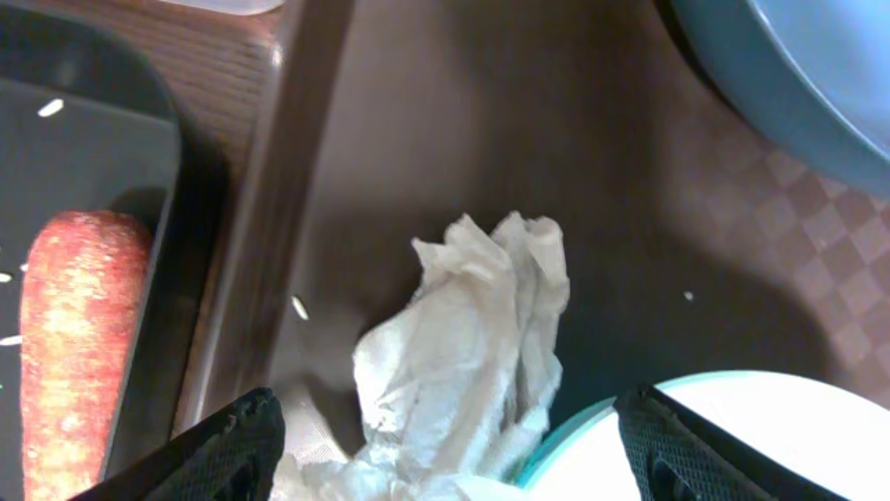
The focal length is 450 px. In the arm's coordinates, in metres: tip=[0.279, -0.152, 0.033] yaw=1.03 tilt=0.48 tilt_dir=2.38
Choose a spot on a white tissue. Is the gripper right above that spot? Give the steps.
White tissue: pixel (459, 370)
Where the gripper would land: (432, 376)
Offset right in the image ≈ 0.008 m
Offset up in the image ≈ 0.001 m
Image right, in the arm's axes = (cos(yaw), sin(yaw)) = (cos(1.03), sin(1.03)) = (0.515, 0.857)
Image up, in the arm's axes = (-sin(yaw), cos(yaw)) = (-0.857, 0.515)
Move = offset right × image right + offset up × image up = 0.008 × (0.515, 0.857) + 0.001 × (-0.857, 0.515) = (0.003, 0.007) m
Target = tip + move = (0.279, -0.152) + (0.003, 0.007) = (0.282, -0.145) m
Distance to move = √(0.003² + 0.007²) = 0.008 m
Lined up (within 0.02 m)? 0.008 < 0.02, so yes
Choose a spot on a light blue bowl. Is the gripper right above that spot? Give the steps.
Light blue bowl: pixel (746, 32)
Where the gripper would land: (432, 376)
Offset right in the image ≈ 0.067 m
Offset up in the image ≈ 0.083 m
Image right, in the arm's axes = (cos(yaw), sin(yaw)) = (cos(1.03), sin(1.03)) = (0.515, 0.857)
Image up, in the arm's axes = (-sin(yaw), cos(yaw)) = (-0.857, 0.515)
Move = offset right × image right + offset up × image up = 0.067 × (0.515, 0.857) + 0.083 × (-0.857, 0.515) = (-0.037, 0.100) m
Target = tip + move = (0.279, -0.152) + (-0.037, 0.100) = (0.242, -0.052) m
Distance to move = √((-0.037)² + 0.100²) = 0.107 m
Lined up (within 0.02 m)? 0.107 ≥ 0.02, so no
